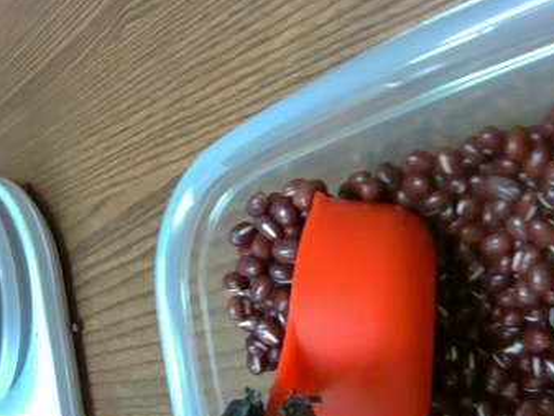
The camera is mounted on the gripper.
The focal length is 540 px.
**Guess how far the surface at [156, 235] is from the lens. (in cm) Number only.**
26.4

**Which is nearer to us in this shot, the surface at [168, 194] or the surface at [346, 354]?**
surface at [346, 354]

**How far is the surface at [382, 138] located from the surface at [503, 219]? (in cm) Number only.**
3.4

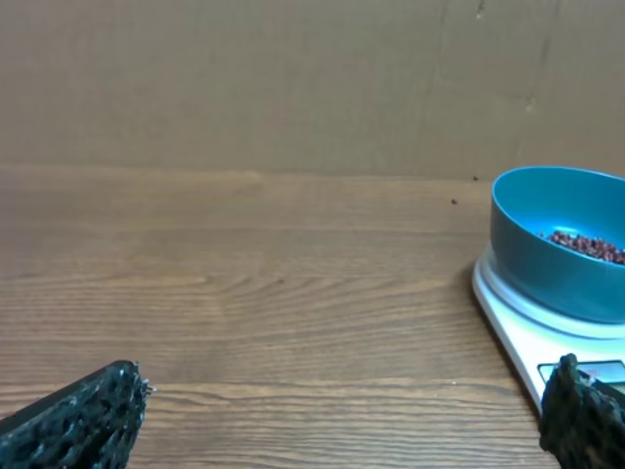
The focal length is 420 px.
**Guess how far the surface at [318, 412] is from the lens. (in cm) Number only.**
27.6

**Which is nearer to us in this shot, the surface at [567, 308] or the surface at [117, 176]?**
surface at [567, 308]

**How far is the surface at [117, 176] located from the surface at [318, 412]? (in cm) Number only.**
44.6

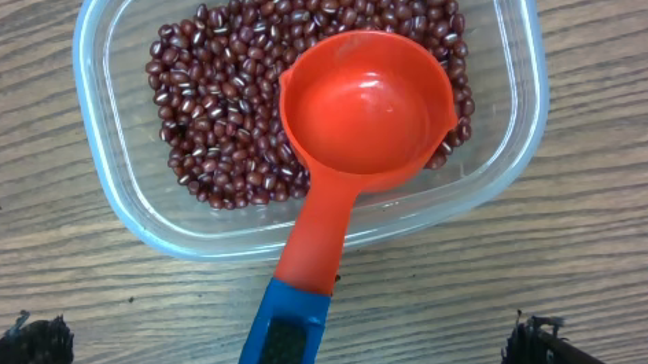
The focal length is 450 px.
**Guess how far the surface at [280, 263] is from the lens. (in cm) Number only.**
15.0

**Which is nearer to us in this shot, the surface at [516, 29] or the surface at [309, 140]?**
surface at [516, 29]

**How far is the surface at [516, 29] located from the surface at [40, 188]? (in cm) Number only.**
23.7

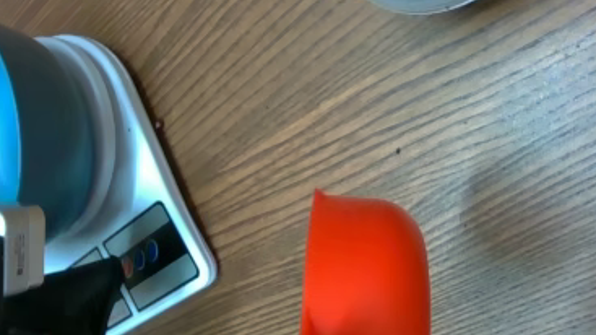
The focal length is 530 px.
**Guess how far the surface at [26, 21] is from the lens. (in cm) Number only.**
44.8

**Which is nearer to us in this shot, the surface at [418, 121] or the surface at [145, 254]?**
surface at [418, 121]

**How far is the surface at [216, 135] located from the surface at [26, 21]? (in cm) Number only.**
22.6

